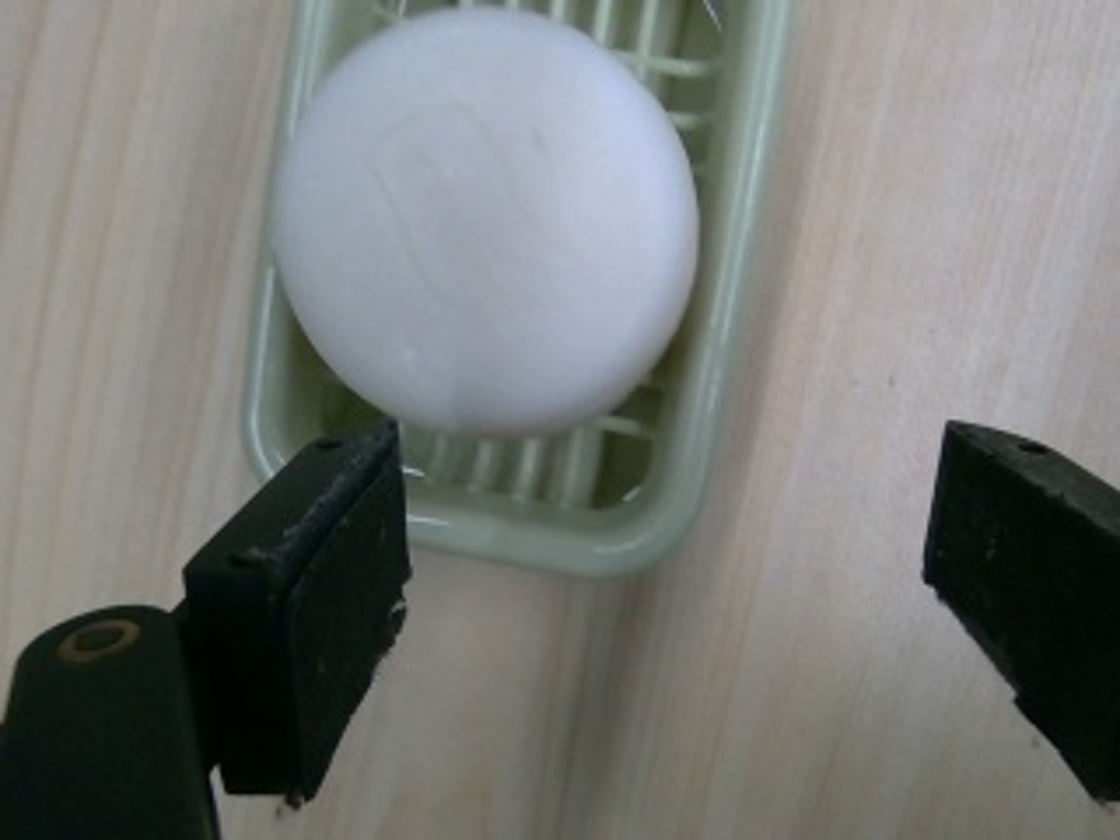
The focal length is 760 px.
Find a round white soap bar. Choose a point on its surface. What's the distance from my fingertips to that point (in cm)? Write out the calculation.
Where the fingertips would meet: at (667, 470), depth ~ 11.4 cm
Round white soap bar: at (484, 218), depth ~ 11.2 cm
Forward = object depth - fingertip depth = 11.2 - 11.4 = -0.2 cm
Right of the fingertips ~ -2.7 cm
Down from the fingertips ~ -3.7 cm
Distance = sqrt(forward**2 + right**2 + down**2) = sqrt((-0.2)**2 + (-2.7)**2 + (-3.7)**2) = 4.6 cm
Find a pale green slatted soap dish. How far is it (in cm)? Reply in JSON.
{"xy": [614, 516], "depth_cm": 13.2}
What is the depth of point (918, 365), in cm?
15.9
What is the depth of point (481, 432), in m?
0.12
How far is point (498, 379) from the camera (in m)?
0.11
